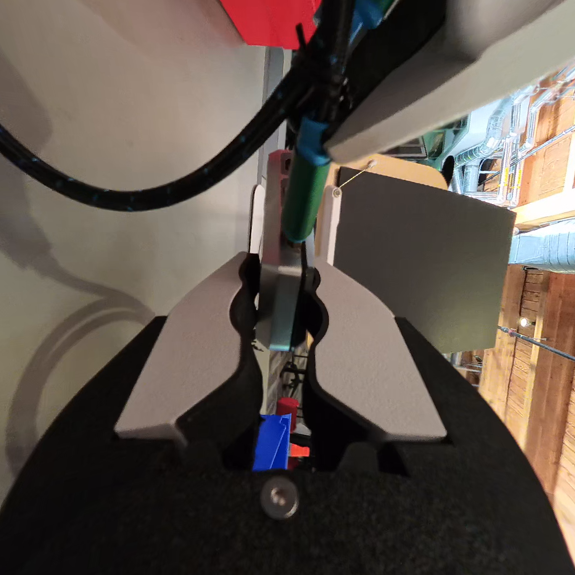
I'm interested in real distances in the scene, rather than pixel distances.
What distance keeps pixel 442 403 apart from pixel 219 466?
0.162 feet

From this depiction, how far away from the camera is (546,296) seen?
360.8 centimetres

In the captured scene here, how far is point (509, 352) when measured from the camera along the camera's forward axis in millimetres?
4832

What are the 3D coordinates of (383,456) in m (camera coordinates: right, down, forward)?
(0.020, 0.035, 0.064)

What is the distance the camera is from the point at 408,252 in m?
0.51

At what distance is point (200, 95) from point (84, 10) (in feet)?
0.46

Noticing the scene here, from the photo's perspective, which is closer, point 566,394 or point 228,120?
point 228,120

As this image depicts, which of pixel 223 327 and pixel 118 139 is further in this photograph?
pixel 118 139

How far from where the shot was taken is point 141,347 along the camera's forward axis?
80 mm

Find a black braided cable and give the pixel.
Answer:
(108, 199)

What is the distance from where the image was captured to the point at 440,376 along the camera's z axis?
0.08 meters

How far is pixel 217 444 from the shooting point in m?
0.07

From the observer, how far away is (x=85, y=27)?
0.571 feet

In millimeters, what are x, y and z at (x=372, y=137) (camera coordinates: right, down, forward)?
(20, -35, 71)

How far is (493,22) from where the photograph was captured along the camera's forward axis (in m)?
0.06

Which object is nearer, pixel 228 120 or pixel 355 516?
pixel 355 516

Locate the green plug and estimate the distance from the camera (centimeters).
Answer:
[303,200], 8.9 centimeters

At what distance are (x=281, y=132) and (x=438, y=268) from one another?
0.39 meters

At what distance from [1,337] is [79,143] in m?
0.11
